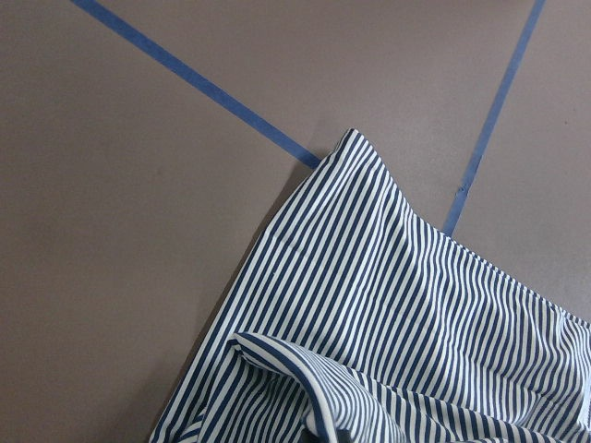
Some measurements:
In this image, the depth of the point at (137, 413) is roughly 240 millimetres.
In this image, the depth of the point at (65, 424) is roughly 229 millimetres.
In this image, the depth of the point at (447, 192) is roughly 335 millimetres.
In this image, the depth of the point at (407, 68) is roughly 347 millimetres.
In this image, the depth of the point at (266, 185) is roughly 291 millimetres.
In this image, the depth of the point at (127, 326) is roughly 248 millimetres.
